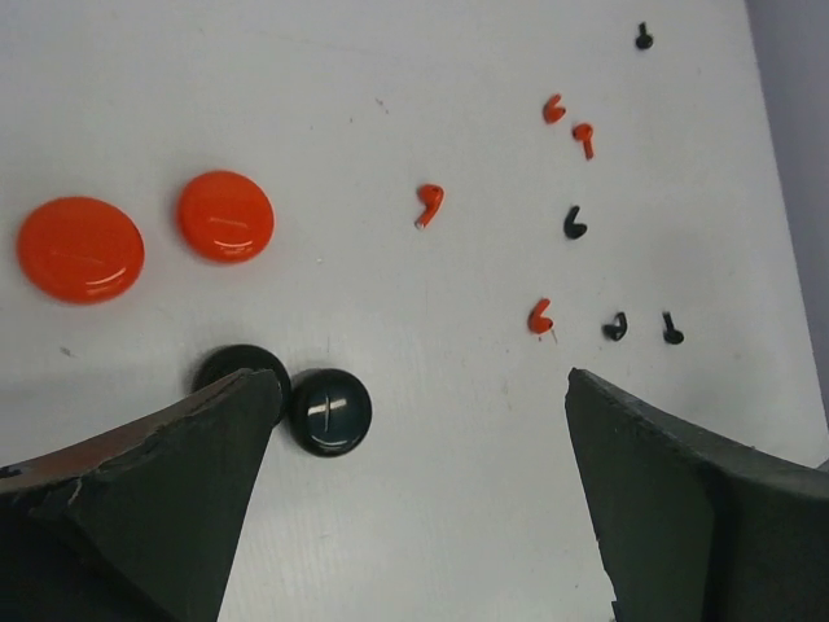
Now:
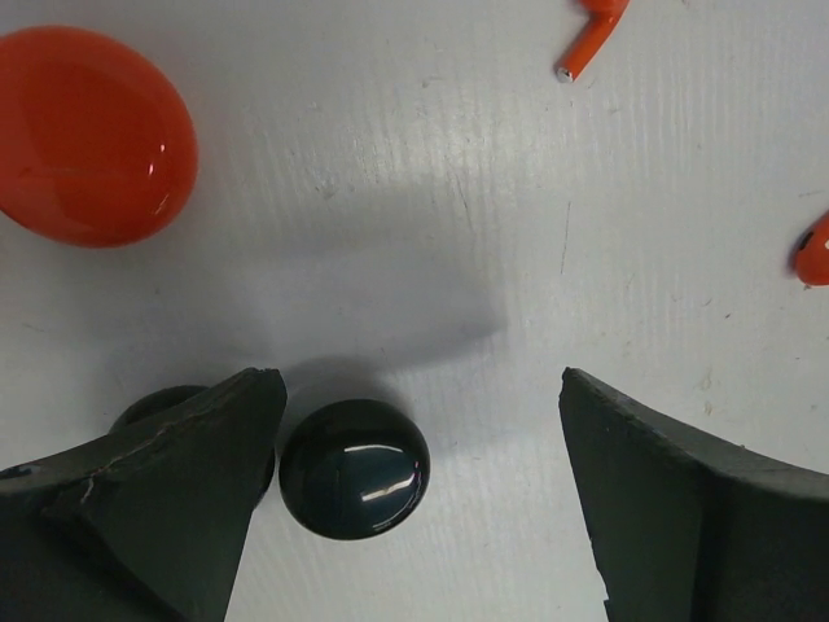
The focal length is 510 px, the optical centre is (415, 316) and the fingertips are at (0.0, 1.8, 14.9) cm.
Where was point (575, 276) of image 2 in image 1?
[433, 318]
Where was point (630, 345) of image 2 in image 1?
[464, 361]
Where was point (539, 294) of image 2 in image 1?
[416, 326]
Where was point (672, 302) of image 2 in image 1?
[480, 340]
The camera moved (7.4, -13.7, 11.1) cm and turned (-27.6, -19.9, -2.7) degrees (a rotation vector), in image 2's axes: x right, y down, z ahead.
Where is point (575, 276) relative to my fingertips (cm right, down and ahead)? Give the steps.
Same point in image 1: (433, 318)
Lens distortion: small
With the camera's turn undone = (433, 318) rotated by (27.6, 19.9, 2.7) degrees = (646, 43)
Shift in y = 43 - 276 = -233 px
Pixels from centre = 43 - 316 = -273 px
Depth = (focal length × move down - pixels from centre × move ahead) / shift = (510 × (-13.7) - (-273) × 11.1) / (-233) = (-6987 - (-3030.3)) / (-233) = -3956.7 / (-233) = 17.0 cm
Right of the camera = (x - centre x) × depth / focal length = (575 - 415) × 17.0 / 510 = 5.3 cm
Down from the camera = (y - centre y) × depth / focal length = (276 - 316) × 17.0 / 510 = -1.3 cm
From the fingertips = (right, down, depth) - fingertips = (5.3, -1.3, 17.0) - (0.0, 1.8, 14.9) = (5.3, -3.1, 2.1) cm
Between the fingers? no
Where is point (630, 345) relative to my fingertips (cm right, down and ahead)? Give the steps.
Same point in image 1: (464, 361)
Lens distortion: small
With the camera's turn undone = (464, 361) rotated by (27.6, 19.9, 2.7) degrees = (677, 100)
Shift in y = 100 - 345 = -245 px
Pixels from centre = 100 - 316 = -216 px
Depth = (focal length × move down - pixels from centre × move ahead) / shift = (510 × (-13.7) - (-216) × 11.1) / (-245) = (-6987 - (-2397.6)) / (-245) = -4589.4 / (-245) = 18.7 cm
Right of the camera = (x - centre x) × depth / focal length = (630 - 415) × 18.7 / 510 = 7.9 cm
Down from the camera = (y - centre y) × depth / focal length = (345 - 316) × 18.7 / 510 = 1.1 cm
From the fingertips = (right, down, depth) - fingertips = (7.9, 1.1, 18.7) - (0.0, 1.8, 14.9) = (7.9, -0.7, 3.8) cm
Between the fingers? no
